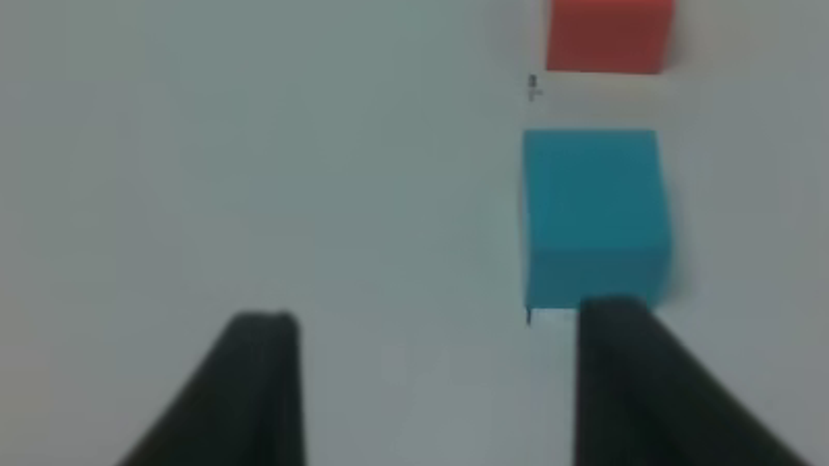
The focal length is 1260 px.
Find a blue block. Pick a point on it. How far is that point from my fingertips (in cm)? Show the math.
Where the fingertips would meet: at (412, 363), depth ≈ 12.0 cm
Blue block: at (595, 197), depth ≈ 36.6 cm
Ahead = object depth - fingertip depth = 36.6 - 12.0 = 24.6 cm
Right of the fingertips ≈ 5.8 cm
Down from the fingertips ≈ 1.3 cm
Straight-line distance = sqrt(ahead^2 + right^2 + down^2) = sqrt(24.6^2 + 5.8^2 + 1.3^2) = 25.3 cm
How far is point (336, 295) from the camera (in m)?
0.39
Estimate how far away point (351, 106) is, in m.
0.43
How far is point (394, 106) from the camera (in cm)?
43.3
